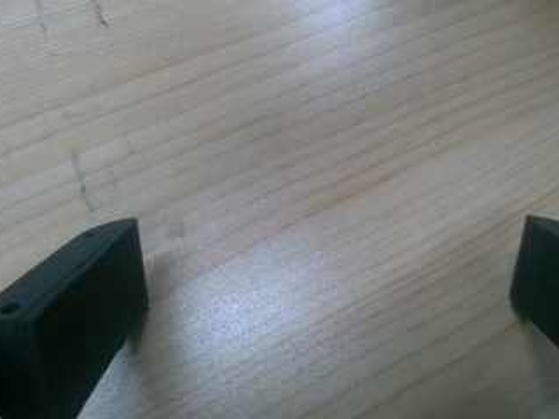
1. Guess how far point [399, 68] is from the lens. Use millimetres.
About 133mm from the camera.
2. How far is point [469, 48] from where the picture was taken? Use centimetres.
13.7cm or so.
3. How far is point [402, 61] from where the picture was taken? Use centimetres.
About 13.5cm from the camera.
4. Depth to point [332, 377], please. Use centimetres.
Depth: 9.2cm.
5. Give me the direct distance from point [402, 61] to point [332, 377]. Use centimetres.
About 10.8cm apart.
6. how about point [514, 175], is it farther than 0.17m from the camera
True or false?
False
